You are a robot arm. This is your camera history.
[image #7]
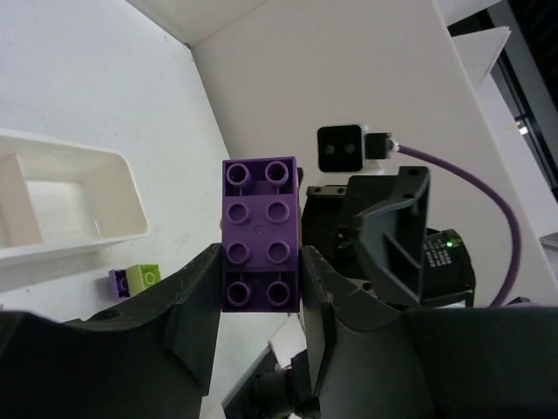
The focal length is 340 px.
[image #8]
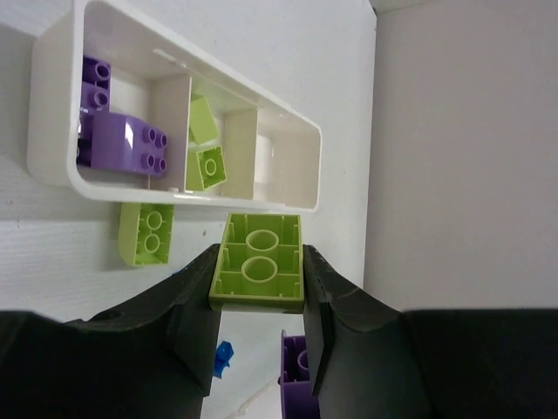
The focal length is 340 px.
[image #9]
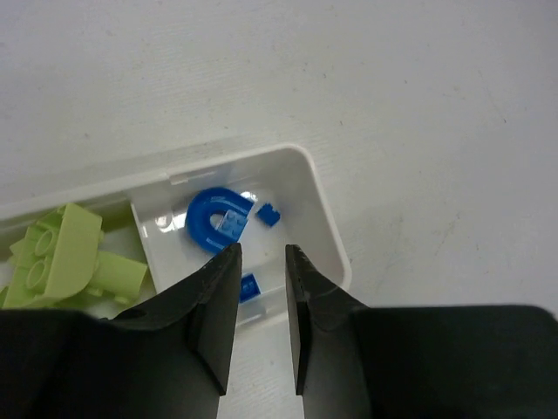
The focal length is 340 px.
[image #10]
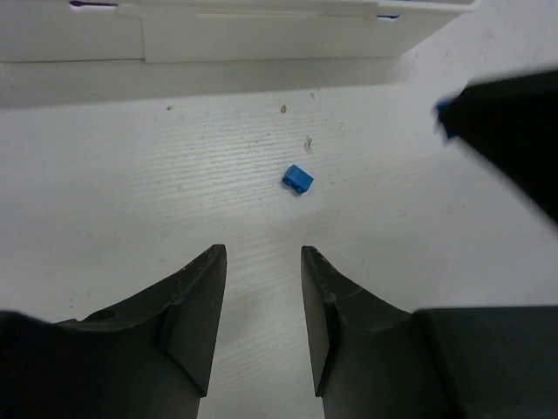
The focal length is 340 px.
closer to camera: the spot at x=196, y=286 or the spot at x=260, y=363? Looks like the spot at x=196, y=286.
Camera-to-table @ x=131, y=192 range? 17.9 cm or so.
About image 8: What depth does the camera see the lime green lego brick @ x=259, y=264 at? Estimated at 12.6 cm.
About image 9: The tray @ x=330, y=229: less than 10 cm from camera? no
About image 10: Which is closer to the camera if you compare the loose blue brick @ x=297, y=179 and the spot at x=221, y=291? The nearer one is the spot at x=221, y=291.
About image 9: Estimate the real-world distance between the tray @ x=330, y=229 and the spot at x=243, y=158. About 6.6 cm.
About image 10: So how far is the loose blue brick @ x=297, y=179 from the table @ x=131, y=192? Around 9.3 cm.
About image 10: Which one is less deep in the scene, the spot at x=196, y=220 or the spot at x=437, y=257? The spot at x=196, y=220.
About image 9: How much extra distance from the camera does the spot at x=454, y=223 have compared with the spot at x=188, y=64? Around 5.2 cm, I think.
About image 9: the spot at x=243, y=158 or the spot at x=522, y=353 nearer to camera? The spot at x=522, y=353 is closer.
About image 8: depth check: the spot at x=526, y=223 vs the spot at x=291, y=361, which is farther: The spot at x=526, y=223 is farther.
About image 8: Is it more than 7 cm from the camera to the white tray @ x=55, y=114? yes
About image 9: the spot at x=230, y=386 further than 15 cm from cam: yes
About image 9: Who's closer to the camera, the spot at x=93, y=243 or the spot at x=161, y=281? It looks like the spot at x=93, y=243 is nearer.
